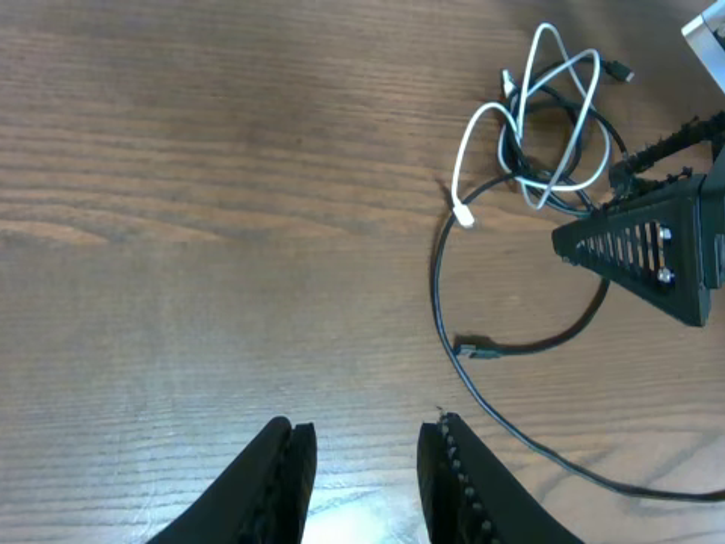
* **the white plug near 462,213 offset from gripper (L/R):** 7.3 cm right
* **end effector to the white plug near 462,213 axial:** 28.5 cm
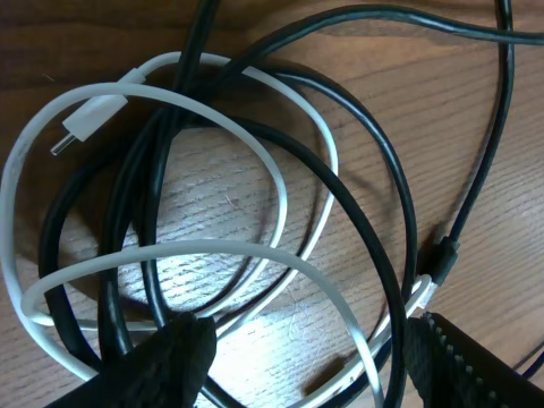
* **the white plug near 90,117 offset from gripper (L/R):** 5.8 cm left
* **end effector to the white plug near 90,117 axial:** 2.7 cm
